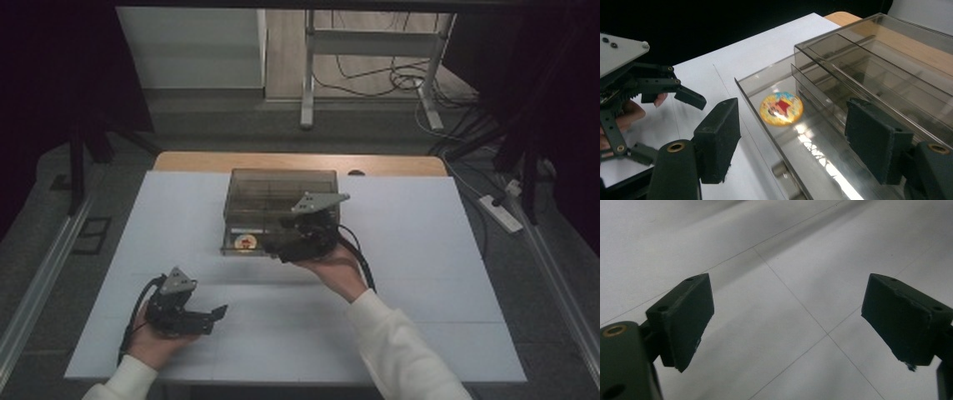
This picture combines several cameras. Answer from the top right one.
In this image, the depth of the round sticker seen at (781, 108) is roughly 18.1 cm.
The depth gap between the surface at (720, 54) and the farther surface at (642, 26) is 23.3 cm.
The surface at (653, 83) has a depth from the camera of 22.0 cm.
In this photo, of the surface at (941, 18) and the surface at (790, 16), the one closer to the camera is the surface at (790, 16).
The segment joining the surface at (762, 85) and the round sticker seen at (781, 108) has a length of 3.7 cm.
Between the surface at (762, 85) and the surface at (633, 28), the one that lies farther from the camera is the surface at (633, 28).
